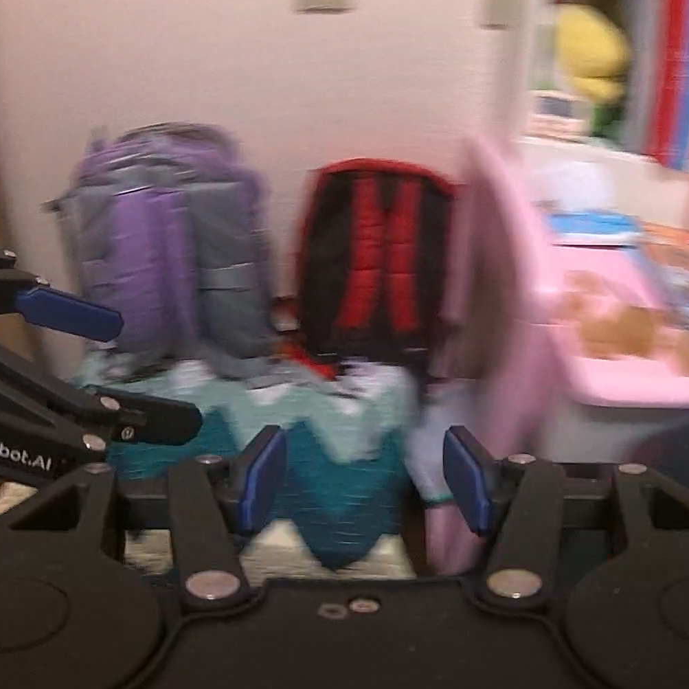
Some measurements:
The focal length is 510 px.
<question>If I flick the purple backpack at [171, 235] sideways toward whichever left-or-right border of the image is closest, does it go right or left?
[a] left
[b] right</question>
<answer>a</answer>
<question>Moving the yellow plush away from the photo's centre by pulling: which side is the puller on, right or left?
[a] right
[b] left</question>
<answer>a</answer>
